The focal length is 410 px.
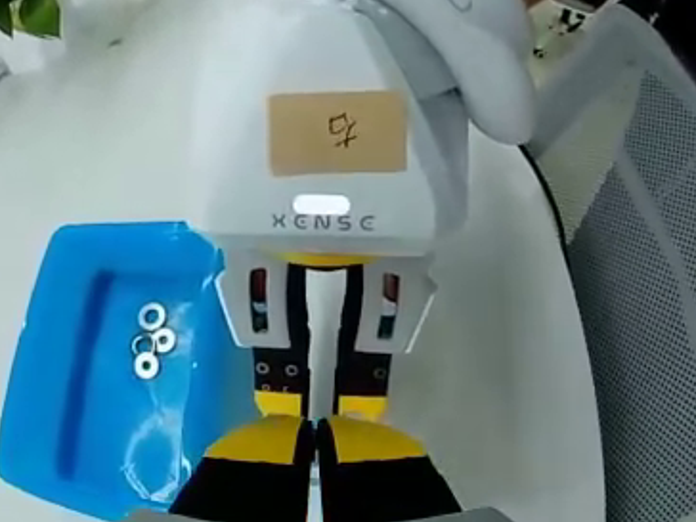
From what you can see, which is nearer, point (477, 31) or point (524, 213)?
point (477, 31)

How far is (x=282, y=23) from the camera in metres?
0.071

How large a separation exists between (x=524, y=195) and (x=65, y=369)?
14.20 inches

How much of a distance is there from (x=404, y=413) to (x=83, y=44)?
24.90 inches

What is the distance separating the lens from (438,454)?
8.20 inches

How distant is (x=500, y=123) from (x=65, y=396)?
27.1cm

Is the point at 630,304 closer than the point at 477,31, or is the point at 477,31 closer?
the point at 477,31

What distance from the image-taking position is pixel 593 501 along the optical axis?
186 mm

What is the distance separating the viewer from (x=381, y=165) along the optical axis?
0.075m

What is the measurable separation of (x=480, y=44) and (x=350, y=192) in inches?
1.56

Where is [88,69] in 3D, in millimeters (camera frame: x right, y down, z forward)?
(-335, -247, 405)

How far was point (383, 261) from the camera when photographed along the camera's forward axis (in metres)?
0.150

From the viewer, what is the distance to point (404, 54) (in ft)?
0.241

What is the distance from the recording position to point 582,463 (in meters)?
0.200

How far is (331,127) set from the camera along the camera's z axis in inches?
2.86

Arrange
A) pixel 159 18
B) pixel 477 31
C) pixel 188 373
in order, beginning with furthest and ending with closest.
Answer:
1. pixel 159 18
2. pixel 188 373
3. pixel 477 31

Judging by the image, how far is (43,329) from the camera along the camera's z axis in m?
0.191

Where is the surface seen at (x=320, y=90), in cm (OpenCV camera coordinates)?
(-0.5, -3.2, 7.1)

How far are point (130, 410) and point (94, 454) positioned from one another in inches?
1.56

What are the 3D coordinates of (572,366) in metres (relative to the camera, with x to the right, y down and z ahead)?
(0.150, 0.071, 0.234)

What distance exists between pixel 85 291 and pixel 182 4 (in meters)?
0.494

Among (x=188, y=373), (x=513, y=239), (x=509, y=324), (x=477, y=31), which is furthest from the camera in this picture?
(x=513, y=239)

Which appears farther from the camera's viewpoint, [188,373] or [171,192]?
[171,192]
